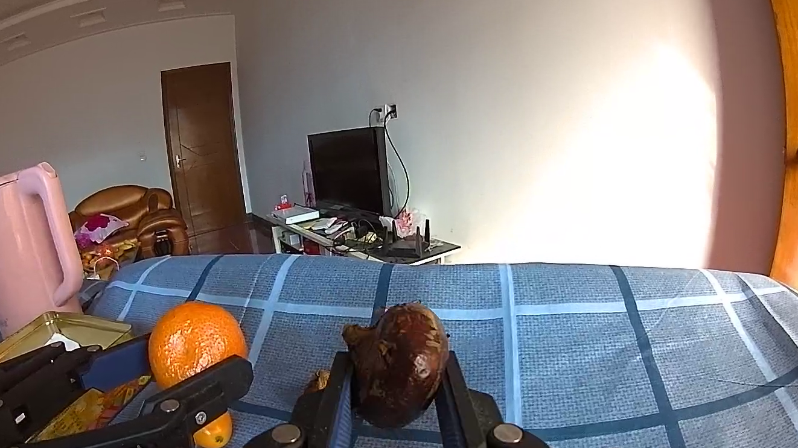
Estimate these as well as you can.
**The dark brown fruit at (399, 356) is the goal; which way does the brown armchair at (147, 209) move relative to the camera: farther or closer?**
closer

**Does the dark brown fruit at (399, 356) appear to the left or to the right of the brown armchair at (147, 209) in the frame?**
right

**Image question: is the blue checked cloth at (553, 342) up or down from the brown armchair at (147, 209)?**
down

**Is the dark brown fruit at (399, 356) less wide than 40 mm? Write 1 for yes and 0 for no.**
1

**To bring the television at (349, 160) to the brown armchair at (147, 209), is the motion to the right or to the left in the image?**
left

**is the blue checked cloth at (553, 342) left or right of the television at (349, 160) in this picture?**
right

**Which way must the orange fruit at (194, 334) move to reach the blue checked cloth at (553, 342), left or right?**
right

